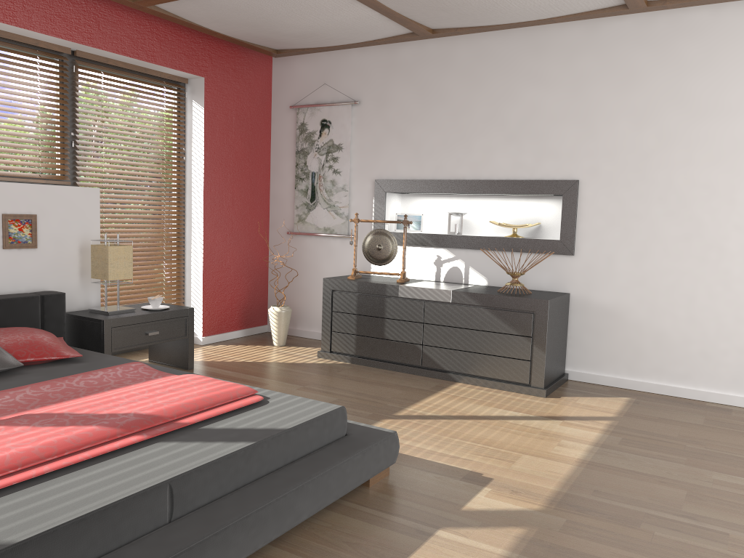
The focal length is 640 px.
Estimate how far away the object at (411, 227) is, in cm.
516.7
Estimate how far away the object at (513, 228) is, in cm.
473.4
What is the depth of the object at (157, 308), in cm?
425.1
